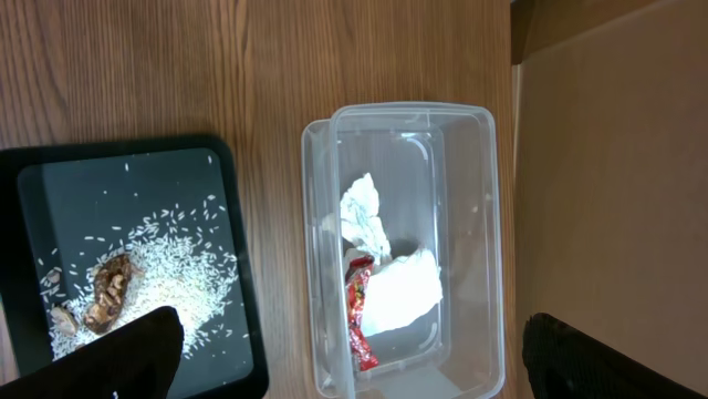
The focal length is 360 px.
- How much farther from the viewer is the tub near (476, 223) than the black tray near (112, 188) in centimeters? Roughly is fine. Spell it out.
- Nine centimetres.
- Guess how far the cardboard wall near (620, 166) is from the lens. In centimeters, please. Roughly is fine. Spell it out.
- Forty-three centimetres.
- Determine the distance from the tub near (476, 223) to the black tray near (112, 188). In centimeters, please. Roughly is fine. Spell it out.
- Thirty-eight centimetres.
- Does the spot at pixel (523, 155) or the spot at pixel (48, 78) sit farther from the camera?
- The spot at pixel (523, 155).
